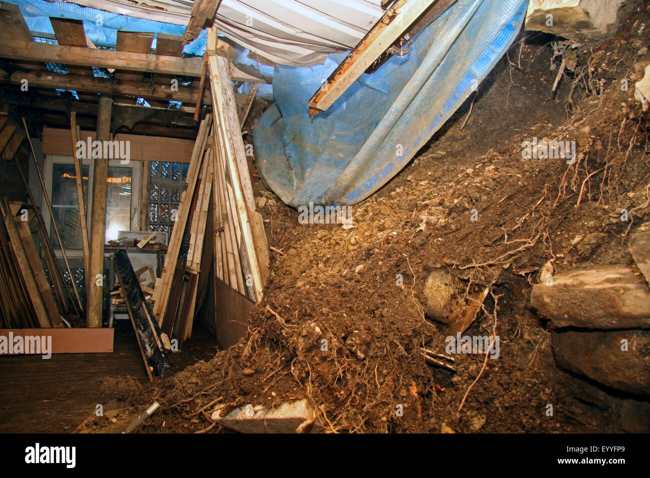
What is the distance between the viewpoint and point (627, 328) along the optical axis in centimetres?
149

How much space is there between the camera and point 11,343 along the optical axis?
3.96m

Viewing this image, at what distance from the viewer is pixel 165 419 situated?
220 centimetres

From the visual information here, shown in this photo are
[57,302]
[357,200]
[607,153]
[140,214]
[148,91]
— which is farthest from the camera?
[140,214]

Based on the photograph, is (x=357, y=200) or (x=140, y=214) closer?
(x=357, y=200)

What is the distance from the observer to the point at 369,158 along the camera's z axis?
2.77 metres

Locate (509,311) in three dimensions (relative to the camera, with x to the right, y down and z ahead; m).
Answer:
(1.02, 0.40, 2.03)

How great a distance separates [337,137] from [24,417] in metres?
3.19

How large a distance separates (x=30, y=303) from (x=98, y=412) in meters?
3.02

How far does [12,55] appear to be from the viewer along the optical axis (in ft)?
12.0

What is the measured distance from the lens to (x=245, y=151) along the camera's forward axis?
12.6ft

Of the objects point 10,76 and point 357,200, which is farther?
point 10,76

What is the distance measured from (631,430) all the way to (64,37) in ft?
17.0

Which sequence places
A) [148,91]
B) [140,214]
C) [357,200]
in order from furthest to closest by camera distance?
[140,214]
[148,91]
[357,200]

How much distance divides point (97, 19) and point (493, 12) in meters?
3.41

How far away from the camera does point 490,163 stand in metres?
2.33

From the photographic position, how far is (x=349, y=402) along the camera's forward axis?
6.07ft

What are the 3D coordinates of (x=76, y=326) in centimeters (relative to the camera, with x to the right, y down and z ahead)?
(-327, 116, 486)

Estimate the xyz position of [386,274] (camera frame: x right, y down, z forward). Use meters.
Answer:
(0.36, 0.21, 2.15)

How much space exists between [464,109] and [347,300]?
186 cm

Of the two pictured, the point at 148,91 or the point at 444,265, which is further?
the point at 148,91

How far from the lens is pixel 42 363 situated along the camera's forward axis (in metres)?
3.81

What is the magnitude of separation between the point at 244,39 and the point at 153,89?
1.55 meters
